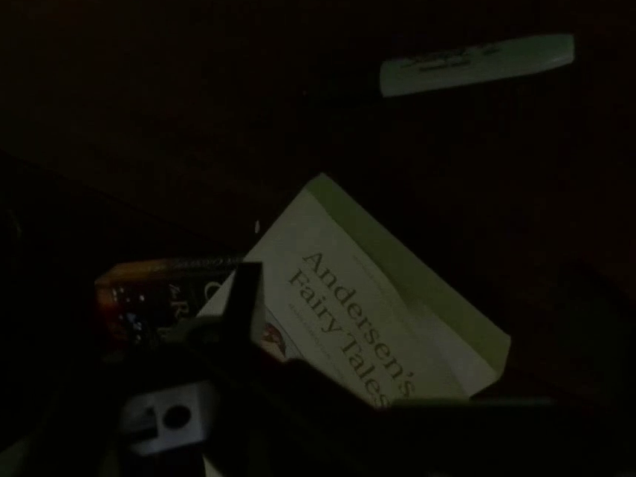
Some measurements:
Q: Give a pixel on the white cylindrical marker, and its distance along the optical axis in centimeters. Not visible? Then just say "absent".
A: (x=476, y=65), 25.6 centimetres
